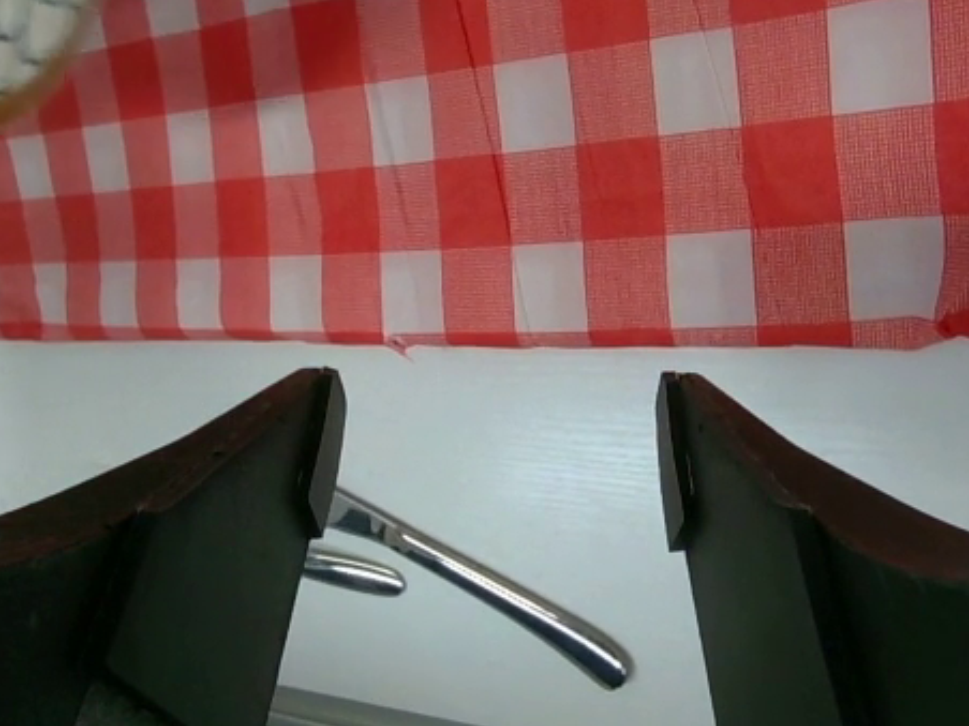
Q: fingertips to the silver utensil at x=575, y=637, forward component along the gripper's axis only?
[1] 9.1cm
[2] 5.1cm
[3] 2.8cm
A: 3
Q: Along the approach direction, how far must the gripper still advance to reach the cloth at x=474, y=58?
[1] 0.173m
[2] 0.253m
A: 1
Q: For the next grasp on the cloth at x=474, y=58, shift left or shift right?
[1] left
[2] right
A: 1
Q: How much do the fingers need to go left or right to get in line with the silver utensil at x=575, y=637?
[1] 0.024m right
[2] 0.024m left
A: 1
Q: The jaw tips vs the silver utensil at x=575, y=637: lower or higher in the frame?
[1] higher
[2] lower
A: 1
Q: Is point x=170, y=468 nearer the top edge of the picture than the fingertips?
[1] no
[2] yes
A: 1
